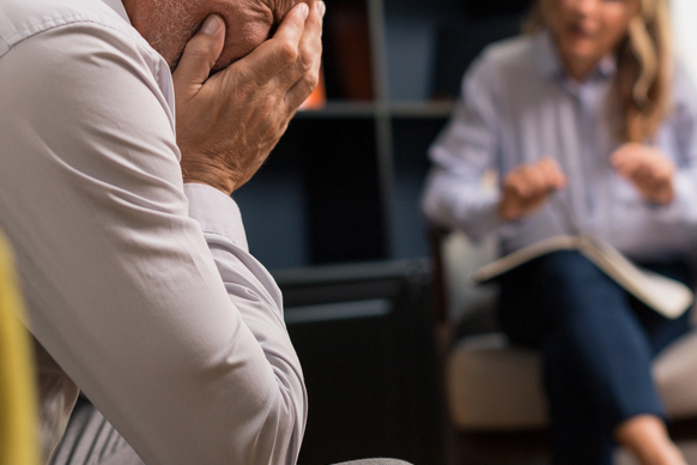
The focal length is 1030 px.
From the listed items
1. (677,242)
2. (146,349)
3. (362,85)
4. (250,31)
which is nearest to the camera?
(146,349)

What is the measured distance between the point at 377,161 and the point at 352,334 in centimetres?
49

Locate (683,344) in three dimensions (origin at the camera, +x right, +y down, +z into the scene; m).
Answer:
(0.65, 0.22, 2.01)

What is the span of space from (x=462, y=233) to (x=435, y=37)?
110 cm

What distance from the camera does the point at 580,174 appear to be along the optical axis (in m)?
2.31

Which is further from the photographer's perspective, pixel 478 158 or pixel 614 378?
pixel 478 158

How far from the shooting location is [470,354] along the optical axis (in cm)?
211

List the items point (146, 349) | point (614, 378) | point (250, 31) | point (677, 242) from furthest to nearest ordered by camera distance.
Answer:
point (677, 242) → point (614, 378) → point (250, 31) → point (146, 349)

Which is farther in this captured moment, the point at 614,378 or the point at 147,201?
the point at 614,378

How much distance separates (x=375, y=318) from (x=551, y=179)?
2.24 ft

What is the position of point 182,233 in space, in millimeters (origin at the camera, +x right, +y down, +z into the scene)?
(-105, 0, 661)

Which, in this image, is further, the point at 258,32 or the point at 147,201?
the point at 258,32

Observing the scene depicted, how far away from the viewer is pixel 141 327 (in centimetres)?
63

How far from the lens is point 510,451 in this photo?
6.82 feet

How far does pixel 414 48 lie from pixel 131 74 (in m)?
2.53

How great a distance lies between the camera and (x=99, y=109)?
634 mm

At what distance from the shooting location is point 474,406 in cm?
208

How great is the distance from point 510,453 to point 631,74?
2.86 ft

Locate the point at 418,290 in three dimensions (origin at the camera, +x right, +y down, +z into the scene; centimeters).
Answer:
(18, 15, 262)

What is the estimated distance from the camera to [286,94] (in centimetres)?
95

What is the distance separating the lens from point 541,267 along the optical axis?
6.68 ft

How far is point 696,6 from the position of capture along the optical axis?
2825 mm

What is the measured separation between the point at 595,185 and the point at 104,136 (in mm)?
1796
